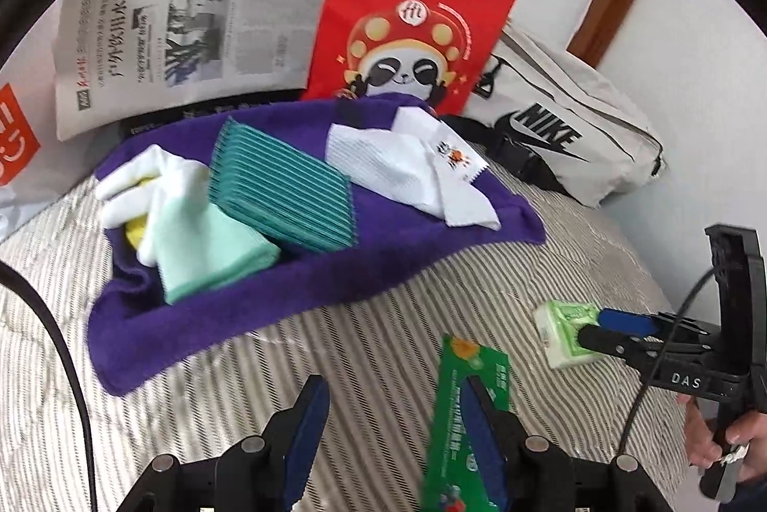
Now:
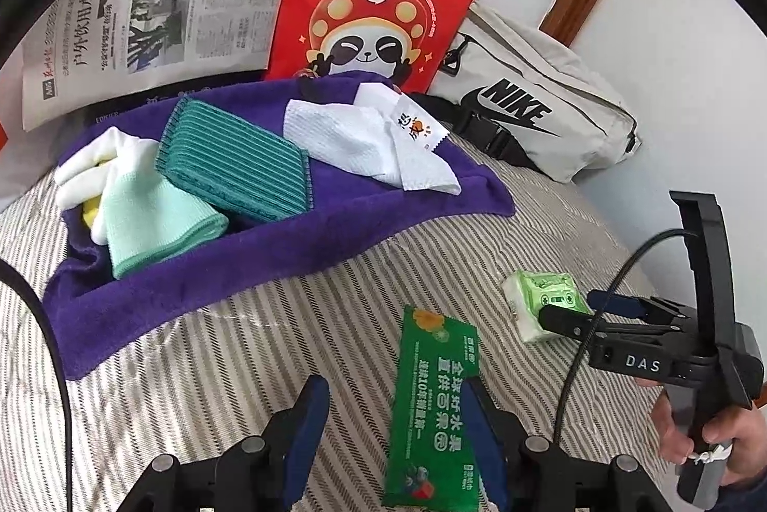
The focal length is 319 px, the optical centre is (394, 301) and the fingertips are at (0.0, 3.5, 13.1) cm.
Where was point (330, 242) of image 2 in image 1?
[375, 273]
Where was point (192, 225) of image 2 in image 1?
[243, 254]
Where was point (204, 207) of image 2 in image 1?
[255, 236]
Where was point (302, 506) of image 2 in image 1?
out of view
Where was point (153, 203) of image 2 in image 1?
[201, 229]
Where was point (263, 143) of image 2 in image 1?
[310, 171]
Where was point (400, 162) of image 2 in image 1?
[443, 195]
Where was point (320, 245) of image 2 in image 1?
[366, 276]
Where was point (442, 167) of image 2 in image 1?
[482, 201]
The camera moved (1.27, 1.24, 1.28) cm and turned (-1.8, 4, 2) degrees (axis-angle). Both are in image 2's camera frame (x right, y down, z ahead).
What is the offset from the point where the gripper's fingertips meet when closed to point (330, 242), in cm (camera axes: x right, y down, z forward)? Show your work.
Same point in image 1: (375, 273)
Lens distortion: too large to triangulate
Depth ≈ 19.0 cm
Right of the camera = (x - centre x) · depth / focal length = (330 - 394) · 19.0 / 319 = -3.8 cm
Down from the camera = (y - centre y) · depth / focal length = (242 - 301) · 19.0 / 319 = -3.5 cm
From the fingertips = (right, down, depth) - fingertips = (-3.8, -3.5, 19.0) - (0.0, 3.5, 13.1) = (-3.8, -7.0, 5.9) cm
Between the fingers? no
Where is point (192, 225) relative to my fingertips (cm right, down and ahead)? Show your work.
Same point in image 1: (243, 254)
Lens distortion: too large to triangulate
Depth ≈ 14.6 cm
Right of the camera ≈ -11.1 cm
Down from the camera ≈ -4.2 cm
From the fingertips = (right, down, depth) - fingertips = (-11.1, -4.2, 14.6) - (0.0, 3.5, 13.1) = (-11.1, -7.7, 1.5) cm
Between the fingers? no
